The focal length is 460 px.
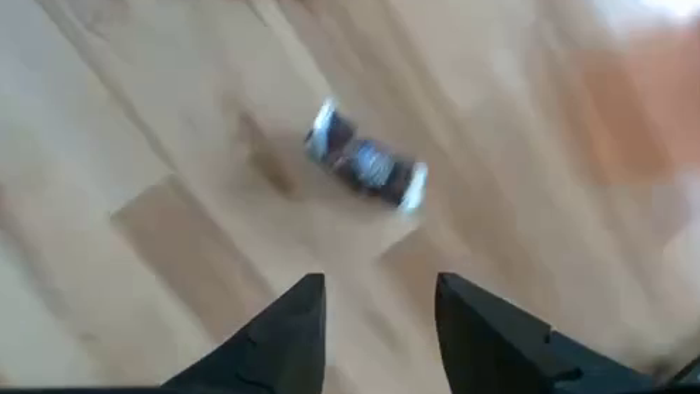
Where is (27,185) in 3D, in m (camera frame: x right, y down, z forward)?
(-0.157, -0.005, 0.219)

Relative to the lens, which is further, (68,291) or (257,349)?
(68,291)

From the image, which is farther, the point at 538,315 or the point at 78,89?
the point at 538,315

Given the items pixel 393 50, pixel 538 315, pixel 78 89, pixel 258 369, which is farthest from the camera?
pixel 538 315

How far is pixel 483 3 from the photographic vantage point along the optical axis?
267mm

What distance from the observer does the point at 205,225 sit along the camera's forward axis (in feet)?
0.786

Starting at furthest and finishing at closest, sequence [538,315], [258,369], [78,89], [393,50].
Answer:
[538,315], [393,50], [78,89], [258,369]

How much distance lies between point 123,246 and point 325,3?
16.5cm

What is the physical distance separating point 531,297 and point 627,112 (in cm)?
13.2

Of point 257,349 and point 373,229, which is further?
point 373,229

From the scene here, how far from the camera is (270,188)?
246 mm

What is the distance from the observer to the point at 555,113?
282 mm

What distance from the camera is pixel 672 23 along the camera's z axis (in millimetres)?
296

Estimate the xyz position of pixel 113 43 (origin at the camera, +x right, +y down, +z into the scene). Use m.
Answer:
(-0.116, -0.075, 0.224)

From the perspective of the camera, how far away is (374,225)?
0.261m

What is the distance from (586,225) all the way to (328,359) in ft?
0.605

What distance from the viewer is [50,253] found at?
0.732 feet

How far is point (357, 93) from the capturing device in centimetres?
25.3

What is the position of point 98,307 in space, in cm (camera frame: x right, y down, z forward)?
(-13.0, 5.7, 23.0)

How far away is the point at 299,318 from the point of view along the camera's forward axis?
0.256 ft

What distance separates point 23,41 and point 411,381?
0.276 meters

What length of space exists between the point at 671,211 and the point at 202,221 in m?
0.303

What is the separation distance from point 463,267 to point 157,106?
193 mm
